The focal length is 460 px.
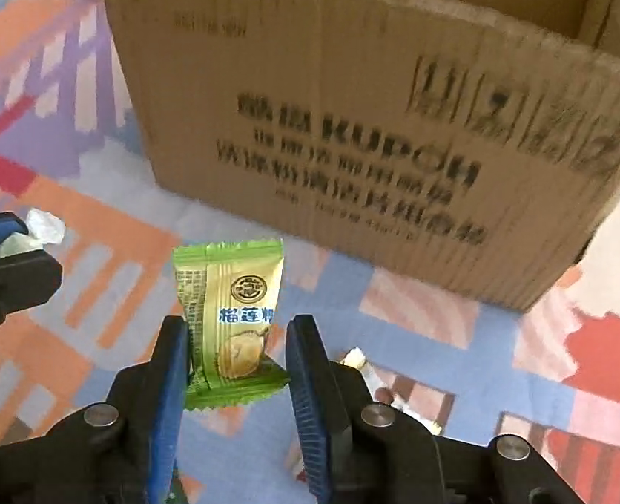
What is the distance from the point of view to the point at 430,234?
20.2 centimetres

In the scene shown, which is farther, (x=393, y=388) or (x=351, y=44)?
(x=393, y=388)

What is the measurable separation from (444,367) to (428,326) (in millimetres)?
23

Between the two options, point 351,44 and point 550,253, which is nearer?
point 351,44

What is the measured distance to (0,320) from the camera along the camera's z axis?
0.10 m

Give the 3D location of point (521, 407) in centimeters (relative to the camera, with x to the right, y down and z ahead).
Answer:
(10.6, 7.8, 20.1)

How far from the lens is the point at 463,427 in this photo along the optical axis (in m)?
0.20

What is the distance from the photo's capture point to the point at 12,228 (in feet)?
0.41

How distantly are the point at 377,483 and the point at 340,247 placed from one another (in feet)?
0.58

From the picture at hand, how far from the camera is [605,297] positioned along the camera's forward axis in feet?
0.77

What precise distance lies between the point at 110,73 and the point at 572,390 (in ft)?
1.32

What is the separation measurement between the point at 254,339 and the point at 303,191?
11.3 cm

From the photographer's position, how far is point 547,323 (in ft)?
0.74

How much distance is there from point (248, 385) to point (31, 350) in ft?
0.53

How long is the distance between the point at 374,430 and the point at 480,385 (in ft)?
0.50

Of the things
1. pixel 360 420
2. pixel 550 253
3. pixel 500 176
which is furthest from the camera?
pixel 550 253

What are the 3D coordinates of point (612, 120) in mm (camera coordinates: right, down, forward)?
(100, -38, 120)

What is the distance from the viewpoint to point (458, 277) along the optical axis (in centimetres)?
22.1

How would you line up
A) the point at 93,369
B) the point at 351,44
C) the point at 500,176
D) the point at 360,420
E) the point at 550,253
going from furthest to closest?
the point at 93,369, the point at 550,253, the point at 500,176, the point at 351,44, the point at 360,420

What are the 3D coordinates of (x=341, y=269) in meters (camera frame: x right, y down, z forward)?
(0.017, 0.009, 0.242)

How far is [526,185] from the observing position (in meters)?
0.16

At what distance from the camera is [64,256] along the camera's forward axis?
0.779 ft

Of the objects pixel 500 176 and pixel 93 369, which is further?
pixel 93 369
